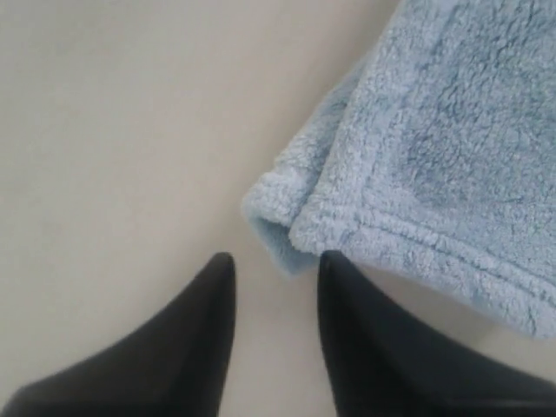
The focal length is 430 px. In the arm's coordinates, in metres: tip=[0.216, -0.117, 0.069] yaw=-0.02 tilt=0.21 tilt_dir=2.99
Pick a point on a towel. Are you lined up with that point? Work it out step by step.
Towel: pixel (418, 173)
Spot straight below the gripper: (302, 243)
Error right in the image ~ 0.039 m
Error up in the image ~ 0.023 m
Image right, in the arm's axes = (cos(yaw), sin(yaw)) = (cos(-0.02), sin(-0.02)) = (1.000, -0.020)
Image up, in the arm's axes = (-sin(yaw), cos(yaw)) = (0.020, 1.000)
Move = error right * image right + error up * image up = 0.039 * (1.000, -0.020) + 0.023 * (0.020, 1.000) = (0.039, 0.022) m
New position = tip + move = (0.216, -0.117) + (0.039, 0.022) = (0.255, -0.095) m
Distance to move = sqrt(0.039**2 + 0.022**2) = 0.045 m
Lined up (within 0.02 m)? 0.045 >= 0.02, so no
